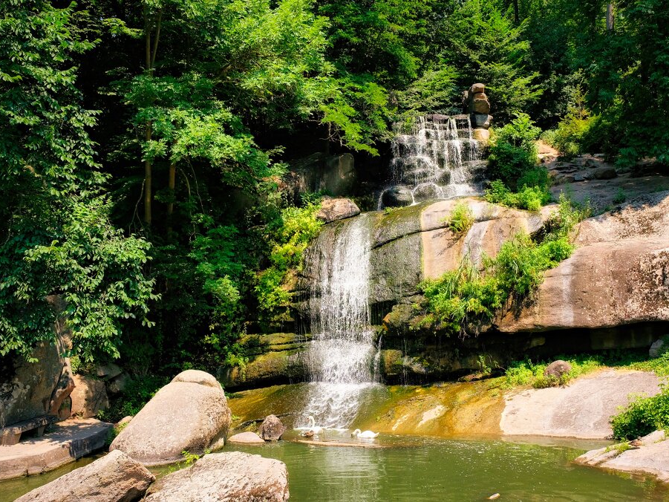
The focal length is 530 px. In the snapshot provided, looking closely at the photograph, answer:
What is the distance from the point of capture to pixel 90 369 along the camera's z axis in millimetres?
14756

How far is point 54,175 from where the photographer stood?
11.8 m

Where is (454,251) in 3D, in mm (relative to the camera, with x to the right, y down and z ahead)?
(3493, 11, 15355)

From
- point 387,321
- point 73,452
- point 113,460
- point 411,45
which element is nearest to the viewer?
point 113,460

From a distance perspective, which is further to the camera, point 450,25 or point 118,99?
point 450,25

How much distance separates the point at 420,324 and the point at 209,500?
8729 mm

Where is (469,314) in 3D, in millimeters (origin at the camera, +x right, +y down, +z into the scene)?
(3550, 1664, 13784)

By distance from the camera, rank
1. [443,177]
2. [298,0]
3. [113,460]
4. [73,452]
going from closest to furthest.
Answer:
[113,460] < [73,452] < [298,0] < [443,177]

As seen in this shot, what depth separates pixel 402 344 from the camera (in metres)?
14.6

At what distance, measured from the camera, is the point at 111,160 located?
53.7 feet

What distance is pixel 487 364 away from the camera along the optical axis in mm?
13786

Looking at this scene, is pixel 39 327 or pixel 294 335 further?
pixel 294 335

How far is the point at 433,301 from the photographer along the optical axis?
14.1 m

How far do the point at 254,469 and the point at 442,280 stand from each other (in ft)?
29.4

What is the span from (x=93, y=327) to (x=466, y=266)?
9.39 metres

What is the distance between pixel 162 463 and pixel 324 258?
8.48 meters

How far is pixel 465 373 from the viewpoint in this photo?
550 inches

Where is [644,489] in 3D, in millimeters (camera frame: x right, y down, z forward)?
(3952, 3042, 6528)

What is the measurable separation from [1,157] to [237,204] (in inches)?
369

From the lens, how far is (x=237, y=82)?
17318 mm

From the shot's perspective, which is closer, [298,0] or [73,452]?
[73,452]

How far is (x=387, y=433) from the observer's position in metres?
12.0

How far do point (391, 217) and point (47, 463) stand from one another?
36.2 feet
